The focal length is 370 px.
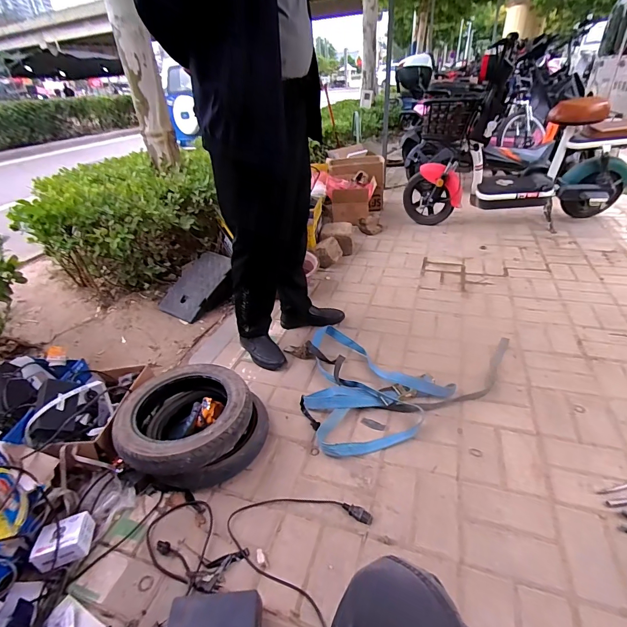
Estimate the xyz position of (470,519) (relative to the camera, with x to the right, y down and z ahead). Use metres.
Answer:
(0.357, 0.469, 0.830)

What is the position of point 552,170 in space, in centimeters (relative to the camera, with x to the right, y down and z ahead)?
(139.7, -83.6, 213.4)

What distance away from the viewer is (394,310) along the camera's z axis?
1584 millimetres

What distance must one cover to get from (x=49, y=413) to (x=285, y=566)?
2.263ft

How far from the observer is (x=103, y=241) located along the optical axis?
1.45m

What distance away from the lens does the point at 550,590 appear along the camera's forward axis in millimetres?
687

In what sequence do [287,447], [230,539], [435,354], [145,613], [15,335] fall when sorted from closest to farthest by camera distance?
1. [145,613]
2. [230,539]
3. [287,447]
4. [435,354]
5. [15,335]

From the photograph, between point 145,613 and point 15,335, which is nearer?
point 145,613

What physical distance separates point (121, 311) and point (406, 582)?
164.8 centimetres

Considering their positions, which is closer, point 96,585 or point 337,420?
point 96,585

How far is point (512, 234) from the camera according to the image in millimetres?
2173

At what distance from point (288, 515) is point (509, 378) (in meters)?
0.81

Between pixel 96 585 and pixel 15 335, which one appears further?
pixel 15 335

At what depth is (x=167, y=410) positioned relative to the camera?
107.2cm

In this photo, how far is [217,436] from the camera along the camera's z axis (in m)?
0.90

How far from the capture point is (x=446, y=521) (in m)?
0.83

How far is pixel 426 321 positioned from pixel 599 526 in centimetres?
84.1

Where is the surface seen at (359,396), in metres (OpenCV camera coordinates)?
(0.144, 0.259, 1.139)

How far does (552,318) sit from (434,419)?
0.77 meters

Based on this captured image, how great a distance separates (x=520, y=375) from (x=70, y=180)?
226.6 centimetres

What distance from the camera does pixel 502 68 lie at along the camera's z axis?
177.3 cm

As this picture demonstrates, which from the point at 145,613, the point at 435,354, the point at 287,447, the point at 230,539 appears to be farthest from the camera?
the point at 435,354

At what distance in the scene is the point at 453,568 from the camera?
744 mm
